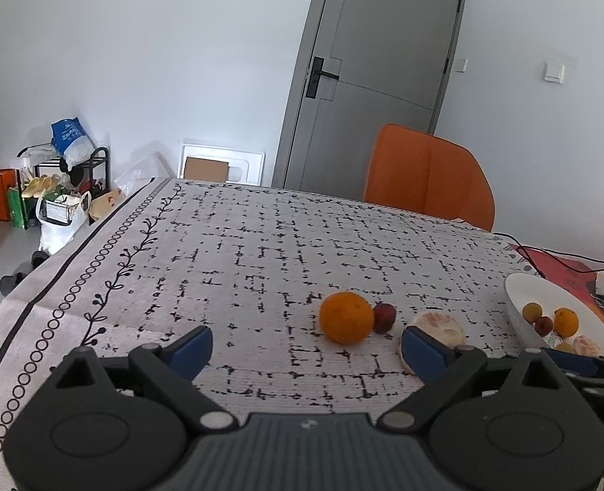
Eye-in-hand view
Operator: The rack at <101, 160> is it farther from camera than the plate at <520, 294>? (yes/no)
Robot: Yes.
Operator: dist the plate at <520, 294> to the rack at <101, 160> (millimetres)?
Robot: 1871 mm.
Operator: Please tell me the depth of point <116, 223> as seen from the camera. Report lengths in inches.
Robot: 12.7 in.
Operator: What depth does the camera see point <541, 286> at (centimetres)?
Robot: 34.0 cm.
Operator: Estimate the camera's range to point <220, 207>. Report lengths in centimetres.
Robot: 41.9 cm.
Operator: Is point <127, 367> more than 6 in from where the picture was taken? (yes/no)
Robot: No.
